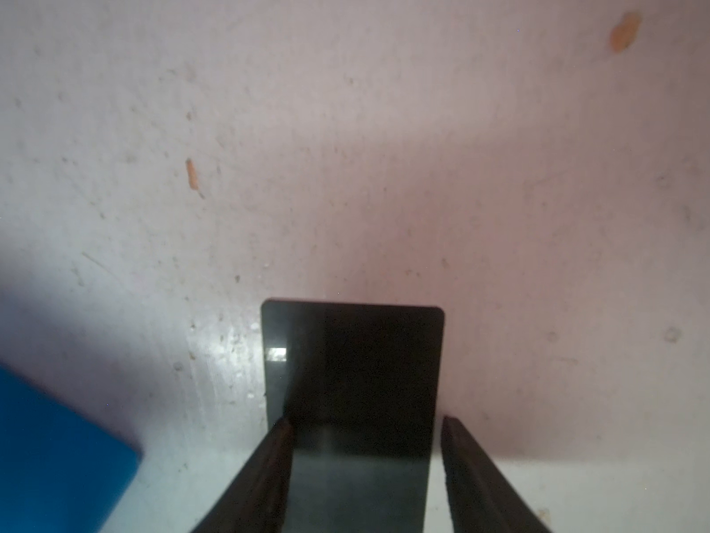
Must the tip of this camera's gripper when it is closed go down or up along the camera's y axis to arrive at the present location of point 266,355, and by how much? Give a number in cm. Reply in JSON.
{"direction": "up", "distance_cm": 2.5}

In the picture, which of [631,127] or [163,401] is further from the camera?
[163,401]

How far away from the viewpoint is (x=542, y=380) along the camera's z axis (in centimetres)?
8.9

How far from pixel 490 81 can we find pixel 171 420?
0.131 meters

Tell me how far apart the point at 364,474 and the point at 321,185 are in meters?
0.087

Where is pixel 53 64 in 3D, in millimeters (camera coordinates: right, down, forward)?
(-73, -46, 74)

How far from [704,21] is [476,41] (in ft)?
0.166

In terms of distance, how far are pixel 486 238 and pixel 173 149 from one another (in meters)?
0.085

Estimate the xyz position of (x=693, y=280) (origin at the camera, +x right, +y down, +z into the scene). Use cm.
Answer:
(9.3, 0.4, 7.9)

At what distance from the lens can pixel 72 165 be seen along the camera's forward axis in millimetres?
80

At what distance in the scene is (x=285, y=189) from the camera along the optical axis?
0.260ft

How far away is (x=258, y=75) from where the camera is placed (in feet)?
0.238

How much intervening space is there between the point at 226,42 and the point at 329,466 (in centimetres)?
11.7

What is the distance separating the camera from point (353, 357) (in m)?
0.089

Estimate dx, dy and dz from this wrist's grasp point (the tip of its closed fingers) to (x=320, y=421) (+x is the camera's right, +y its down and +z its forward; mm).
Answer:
(-12, -4, 0)

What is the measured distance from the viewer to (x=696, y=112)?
69mm

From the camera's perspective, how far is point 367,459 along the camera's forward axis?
98mm

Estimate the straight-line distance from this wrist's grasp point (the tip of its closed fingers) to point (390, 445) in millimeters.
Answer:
11

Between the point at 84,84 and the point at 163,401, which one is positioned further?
the point at 163,401

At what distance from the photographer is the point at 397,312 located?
3.38 inches

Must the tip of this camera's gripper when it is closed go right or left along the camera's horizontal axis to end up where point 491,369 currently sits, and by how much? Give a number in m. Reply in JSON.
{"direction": "right", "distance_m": 0.040}

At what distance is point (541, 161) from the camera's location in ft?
0.243

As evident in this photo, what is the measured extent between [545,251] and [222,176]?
0.088 m

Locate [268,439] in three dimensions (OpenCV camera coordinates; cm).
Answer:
(-2.4, 4.5, 8.3)

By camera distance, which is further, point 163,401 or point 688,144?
point 163,401
